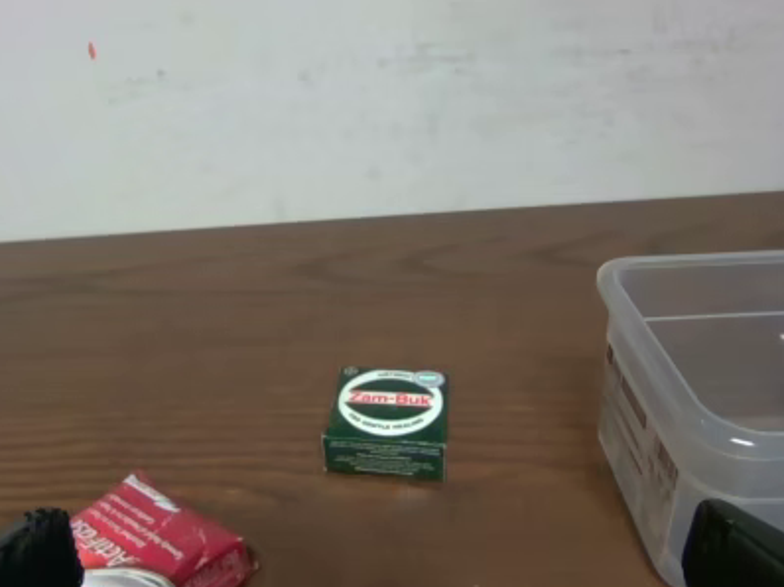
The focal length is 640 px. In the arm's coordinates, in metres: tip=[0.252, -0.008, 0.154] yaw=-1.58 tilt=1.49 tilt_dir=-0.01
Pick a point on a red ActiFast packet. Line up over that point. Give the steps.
Red ActiFast packet: at (166, 562)
Spot straight below the gripper: below the image
Offset right in the image ≈ -0.082 m
Offset up in the image ≈ 0.098 m
Image right, in the arm's axes = (cos(yaw), sin(yaw)) = (cos(-1.58), sin(-1.58)) = (-0.009, -1.000)
Image up, in the arm's axes = (-sin(yaw), cos(yaw)) = (1.000, -0.009)
Move = offset right * image right + offset up * image up = -0.082 * (-0.009, -1.000) + 0.098 * (1.000, -0.009) = (0.099, 0.081) m
Goal = tip + move = (0.252, -0.008) + (0.099, 0.081) = (0.351, 0.073) m
Length of the move = sqrt(0.099^2 + 0.081^2) = 0.128 m
Already lined up (within 0.02 m)? 0.128 >= 0.02, so no
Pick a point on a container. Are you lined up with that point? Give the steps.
Container: at (739, 326)
Spot straight below the gripper: below the image
Offset right in the image ≈ 0.187 m
Offset up in the image ≈ 0.211 m
Image right, in the arm's axes = (cos(yaw), sin(yaw)) = (cos(-1.58), sin(-1.58)) = (-0.009, -1.000)
Image up, in the arm's axes = (-sin(yaw), cos(yaw)) = (1.000, -0.009)
Move = offset right * image right + offset up * image up = 0.187 * (-0.009, -1.000) + 0.211 * (1.000, -0.009) = (0.209, -0.189) m
Goal = tip + move = (0.252, -0.008) + (0.209, -0.189) = (0.461, -0.197) m
Length of the move = sqrt(0.209^2 + (-0.189)^2) = 0.282 m
Lined up (within 0.02 m)? 0.282 >= 0.02, so no
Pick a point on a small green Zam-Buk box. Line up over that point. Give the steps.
Small green Zam-Buk box: at (385, 438)
Spot straight below the gripper: below the image
Offset right in the image ≈ 0.005 m
Offset up in the image ≈ 0.178 m
Image right, in the arm's axes = (cos(yaw), sin(yaw)) = (cos(-1.58), sin(-1.58)) = (-0.009, -1.000)
Image up, in the arm's axes = (-sin(yaw), cos(yaw)) = (1.000, -0.009)
Move = offset right * image right + offset up * image up = 0.005 * (-0.009, -1.000) + 0.178 * (1.000, -0.009) = (0.178, -0.007) m
Goal = tip + move = (0.252, -0.008) + (0.178, -0.007) = (0.430, -0.015) m
Length of the move = sqrt(0.178^2 + (-0.007)^2) = 0.178 m
Already lined up (within 0.02 m)? 0.178 >= 0.02, so no
